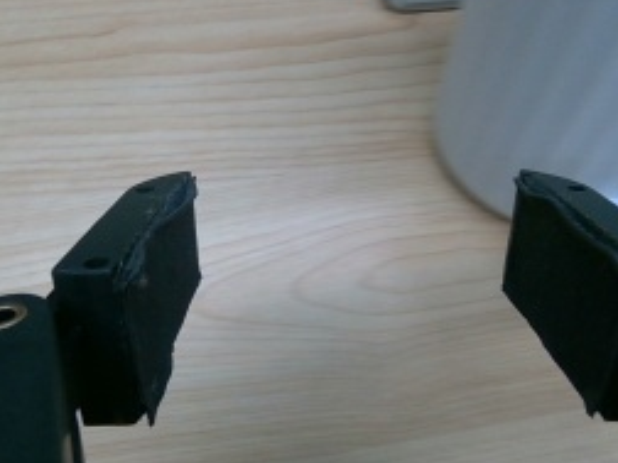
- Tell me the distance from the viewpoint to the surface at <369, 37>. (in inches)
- 8.8 in.
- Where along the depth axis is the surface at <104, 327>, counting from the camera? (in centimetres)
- 7.3 cm.
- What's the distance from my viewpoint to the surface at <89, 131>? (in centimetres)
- 19.2 cm.
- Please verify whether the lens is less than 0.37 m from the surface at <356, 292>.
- Yes.
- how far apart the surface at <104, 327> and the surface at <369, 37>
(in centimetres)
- 18.7 cm.
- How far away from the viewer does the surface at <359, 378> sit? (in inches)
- 5.8 in.
